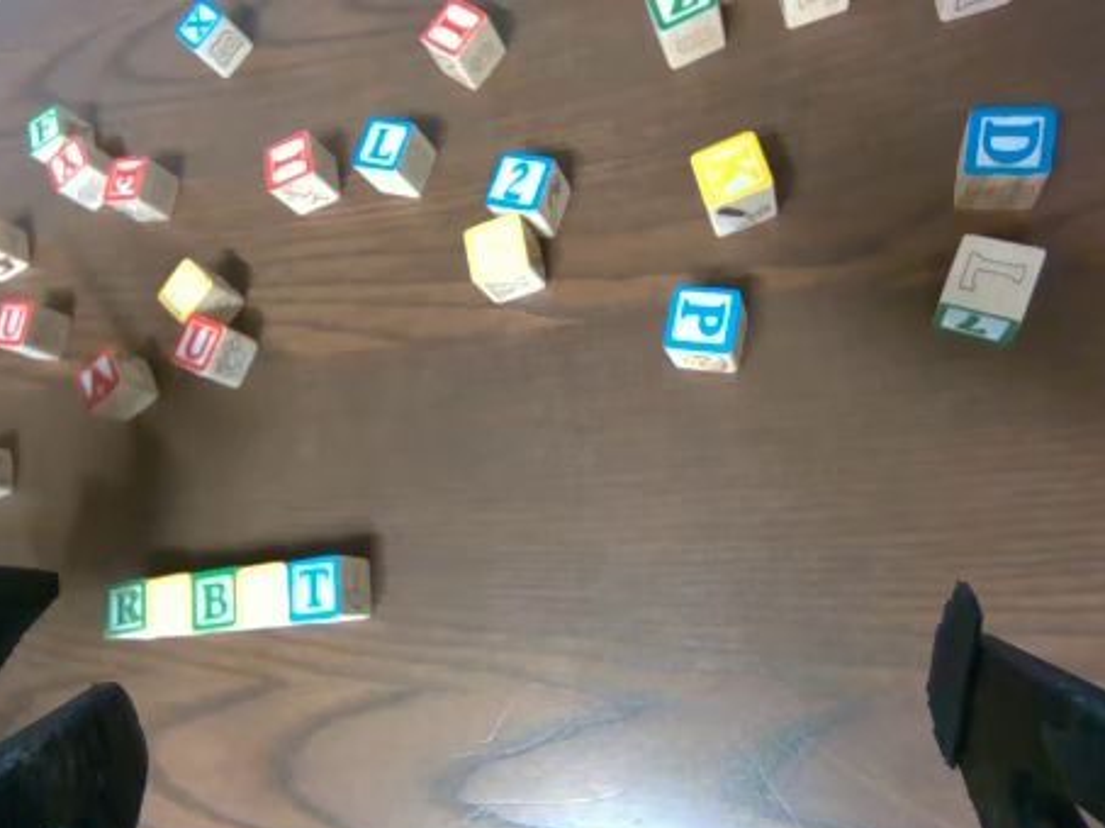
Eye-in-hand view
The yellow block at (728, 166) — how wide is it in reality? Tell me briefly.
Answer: The yellow block at (728, 166) is approximately 2.9 cm in width.
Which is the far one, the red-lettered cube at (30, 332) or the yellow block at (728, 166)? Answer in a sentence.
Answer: Comparing the red-lettered cube at (30, 332) with the yellow block at (728, 166), the object at greater depth is the red-lettered cube.
